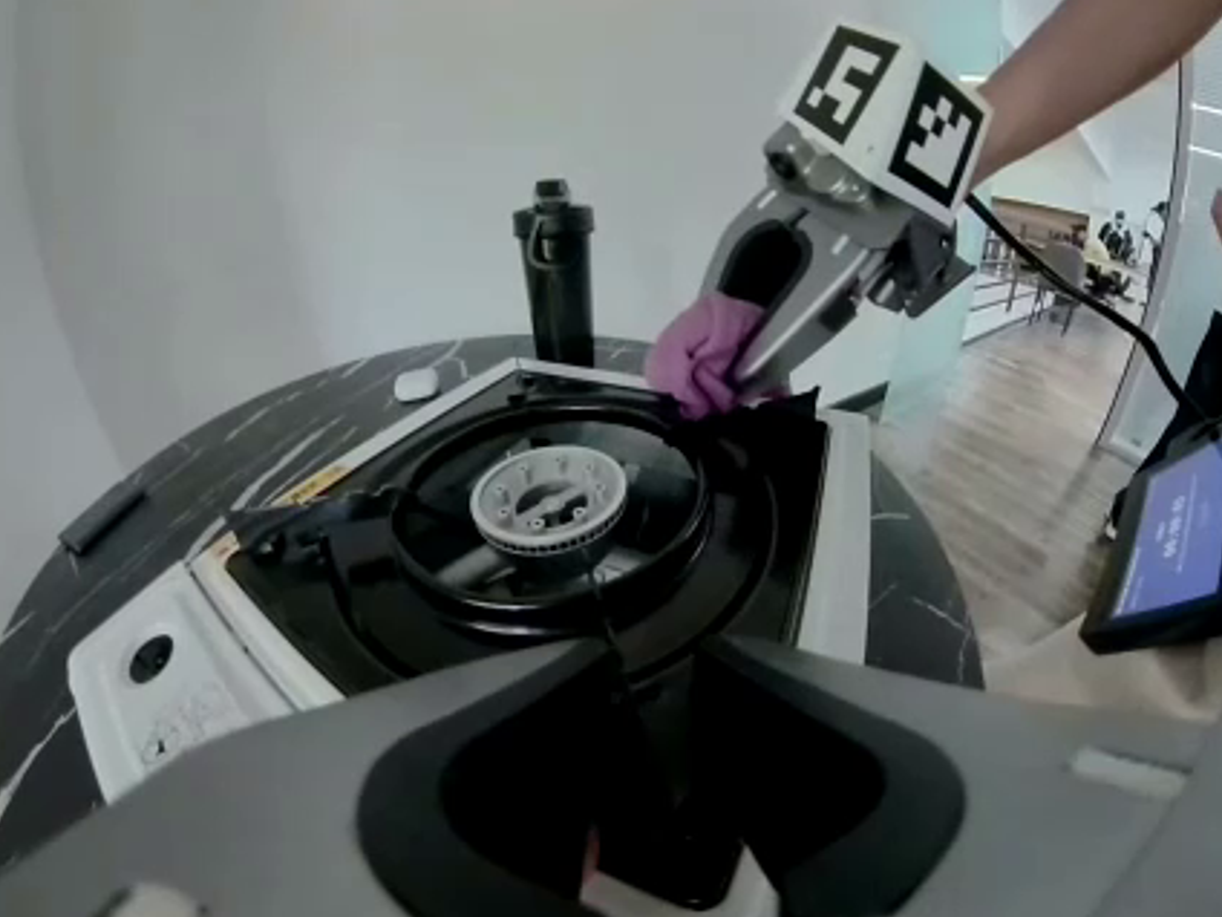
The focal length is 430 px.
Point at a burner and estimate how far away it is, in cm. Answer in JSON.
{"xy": [543, 506], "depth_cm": 18.8}
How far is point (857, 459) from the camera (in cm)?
20.8
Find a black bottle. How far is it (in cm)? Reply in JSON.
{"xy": [557, 275], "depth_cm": 45.2}
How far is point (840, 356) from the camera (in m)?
1.71
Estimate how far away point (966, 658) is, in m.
0.19
